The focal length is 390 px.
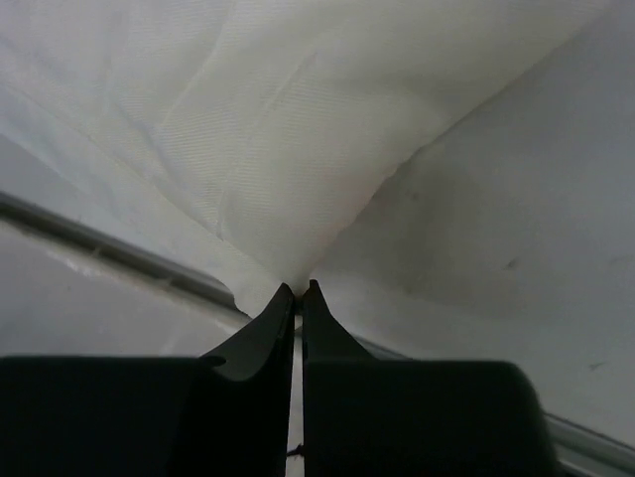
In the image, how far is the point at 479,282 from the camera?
6.68 inches

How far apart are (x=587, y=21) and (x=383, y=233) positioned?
9.6 cm

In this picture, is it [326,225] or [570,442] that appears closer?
[326,225]

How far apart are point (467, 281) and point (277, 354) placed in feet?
0.39

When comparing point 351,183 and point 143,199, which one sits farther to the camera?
point 143,199

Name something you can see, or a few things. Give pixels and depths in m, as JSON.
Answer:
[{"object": "cloth", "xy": [298, 129], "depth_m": 0.141}]

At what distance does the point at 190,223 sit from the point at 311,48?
0.12m

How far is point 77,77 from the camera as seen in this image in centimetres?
16.5

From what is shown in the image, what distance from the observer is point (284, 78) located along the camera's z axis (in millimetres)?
133

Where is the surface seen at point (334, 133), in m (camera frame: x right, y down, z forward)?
(0.006, -0.039, 0.137)

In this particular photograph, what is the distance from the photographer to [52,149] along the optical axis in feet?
0.65

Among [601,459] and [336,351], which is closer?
[336,351]

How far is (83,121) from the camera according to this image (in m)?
0.18

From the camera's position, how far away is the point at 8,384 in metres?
0.03

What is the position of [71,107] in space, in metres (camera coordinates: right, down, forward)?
(-0.113, -0.063, 0.176)

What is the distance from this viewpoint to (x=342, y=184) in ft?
0.49

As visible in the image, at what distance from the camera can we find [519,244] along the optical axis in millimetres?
151

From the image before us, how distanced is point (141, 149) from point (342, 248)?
0.336 feet
